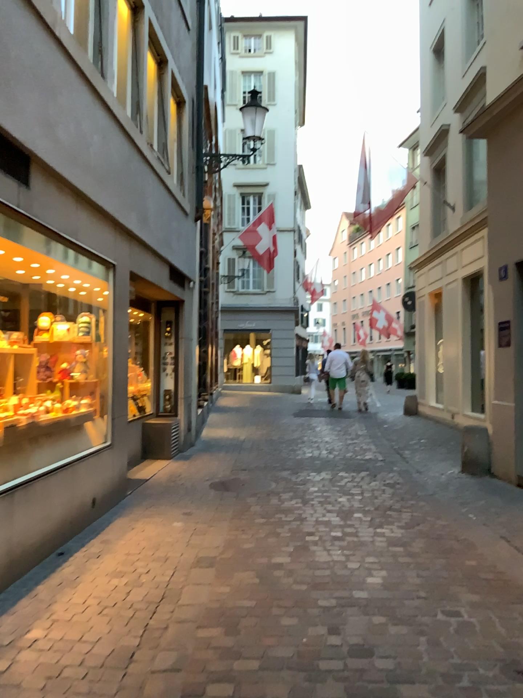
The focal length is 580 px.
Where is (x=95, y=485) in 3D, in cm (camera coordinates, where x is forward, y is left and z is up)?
(496, 140, -122)

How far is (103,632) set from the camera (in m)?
2.86

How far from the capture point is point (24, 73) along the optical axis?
3.42 metres

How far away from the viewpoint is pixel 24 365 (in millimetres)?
4430

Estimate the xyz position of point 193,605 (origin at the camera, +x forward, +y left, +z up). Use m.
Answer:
(3.17, 0.36, -1.43)

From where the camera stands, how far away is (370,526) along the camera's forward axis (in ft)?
15.1

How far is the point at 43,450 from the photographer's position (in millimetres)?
4035

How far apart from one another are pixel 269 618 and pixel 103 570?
3.98ft

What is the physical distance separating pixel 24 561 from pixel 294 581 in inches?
65.4

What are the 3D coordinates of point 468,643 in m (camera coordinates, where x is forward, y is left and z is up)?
(2.75, -0.98, -1.42)

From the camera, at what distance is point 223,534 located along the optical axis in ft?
14.5

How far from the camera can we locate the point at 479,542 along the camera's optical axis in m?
4.28

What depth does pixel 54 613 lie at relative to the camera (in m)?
3.02

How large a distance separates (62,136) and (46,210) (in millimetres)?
570

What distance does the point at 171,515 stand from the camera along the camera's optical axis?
493 centimetres

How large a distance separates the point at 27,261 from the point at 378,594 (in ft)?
10.9
